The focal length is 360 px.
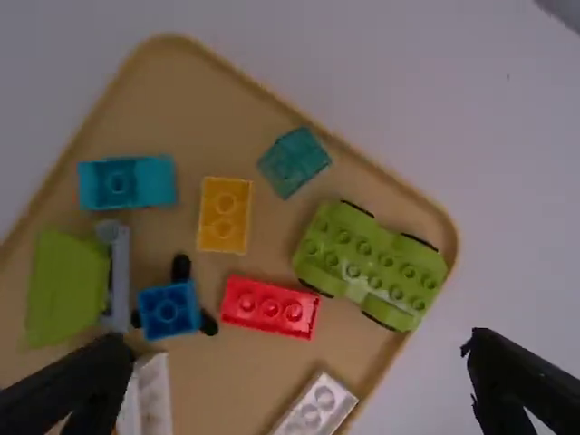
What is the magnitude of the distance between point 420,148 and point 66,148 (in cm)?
25.0

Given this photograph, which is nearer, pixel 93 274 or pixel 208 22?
pixel 93 274

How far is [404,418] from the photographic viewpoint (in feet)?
0.841

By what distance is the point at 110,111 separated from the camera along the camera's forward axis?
9.71 inches

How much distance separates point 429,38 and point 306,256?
18.3 centimetres

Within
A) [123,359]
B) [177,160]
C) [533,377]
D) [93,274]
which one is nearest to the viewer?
[533,377]

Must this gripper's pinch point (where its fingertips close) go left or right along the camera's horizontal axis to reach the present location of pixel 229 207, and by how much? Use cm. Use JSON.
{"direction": "left", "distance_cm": 4.5}

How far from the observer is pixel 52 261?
18.6cm

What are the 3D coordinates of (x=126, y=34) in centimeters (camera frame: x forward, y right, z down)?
(25.2, -12.3, -13.4)

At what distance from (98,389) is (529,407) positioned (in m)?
0.093

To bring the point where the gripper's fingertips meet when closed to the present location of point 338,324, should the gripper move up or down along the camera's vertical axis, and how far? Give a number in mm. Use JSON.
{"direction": "down", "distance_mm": 40}

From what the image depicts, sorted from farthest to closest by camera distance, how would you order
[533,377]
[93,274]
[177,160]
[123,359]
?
1. [177,160]
2. [93,274]
3. [123,359]
4. [533,377]

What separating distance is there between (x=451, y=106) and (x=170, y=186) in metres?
0.208

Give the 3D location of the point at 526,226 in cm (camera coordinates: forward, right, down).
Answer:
(25.8, 16.9, 0.4)

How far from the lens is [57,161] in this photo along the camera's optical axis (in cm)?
24.3

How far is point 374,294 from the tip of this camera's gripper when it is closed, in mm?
144

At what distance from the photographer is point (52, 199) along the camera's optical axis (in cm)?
24.7

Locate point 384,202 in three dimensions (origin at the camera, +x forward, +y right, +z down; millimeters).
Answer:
(251, 62, -13)

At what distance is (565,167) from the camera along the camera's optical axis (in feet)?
0.850

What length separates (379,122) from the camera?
25.6 centimetres

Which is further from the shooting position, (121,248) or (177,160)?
(177,160)

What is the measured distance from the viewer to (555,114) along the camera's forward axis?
0.259 m

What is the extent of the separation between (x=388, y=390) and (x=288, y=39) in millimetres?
265

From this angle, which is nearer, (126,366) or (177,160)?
(126,366)

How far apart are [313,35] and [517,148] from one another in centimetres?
17.1

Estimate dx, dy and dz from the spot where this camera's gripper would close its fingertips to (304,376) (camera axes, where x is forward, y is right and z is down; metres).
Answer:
(0.157, 0.004, 0.077)

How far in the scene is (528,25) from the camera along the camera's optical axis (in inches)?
10.20
